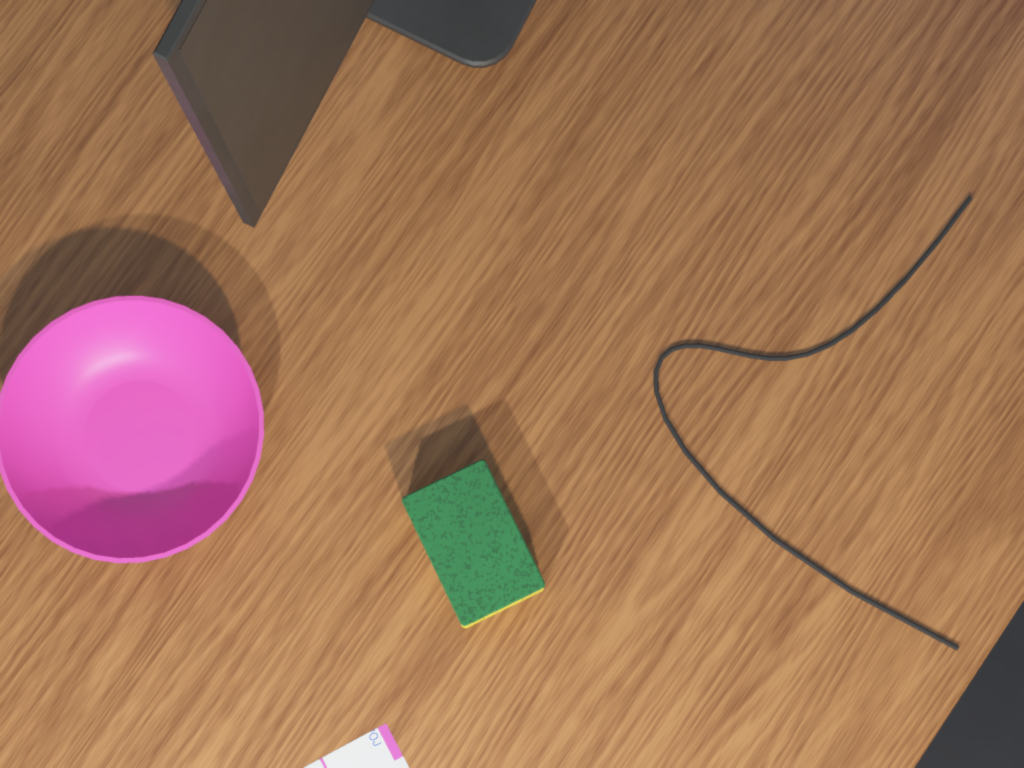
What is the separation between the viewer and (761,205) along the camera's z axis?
1.446m

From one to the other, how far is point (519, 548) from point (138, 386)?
0.278 metres

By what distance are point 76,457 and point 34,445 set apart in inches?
1.17

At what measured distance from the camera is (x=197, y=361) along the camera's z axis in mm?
1412

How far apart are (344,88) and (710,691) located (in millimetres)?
474

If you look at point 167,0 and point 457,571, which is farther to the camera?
point 167,0

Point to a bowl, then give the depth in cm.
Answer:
(129,429), 141.7 cm

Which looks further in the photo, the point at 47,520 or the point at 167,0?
the point at 167,0

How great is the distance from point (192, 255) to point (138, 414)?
11.4 centimetres

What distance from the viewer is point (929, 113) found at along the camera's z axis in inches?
57.32

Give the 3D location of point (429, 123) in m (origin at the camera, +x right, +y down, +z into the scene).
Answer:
(-0.056, -0.177, 1.453)

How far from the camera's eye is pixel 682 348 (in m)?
1.428

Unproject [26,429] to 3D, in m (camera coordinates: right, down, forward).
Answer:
(-0.317, 0.030, 1.396)

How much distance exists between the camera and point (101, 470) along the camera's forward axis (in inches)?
55.63

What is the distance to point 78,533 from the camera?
1381 millimetres

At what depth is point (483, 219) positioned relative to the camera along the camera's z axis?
1444mm

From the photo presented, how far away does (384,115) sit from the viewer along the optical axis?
1454 mm
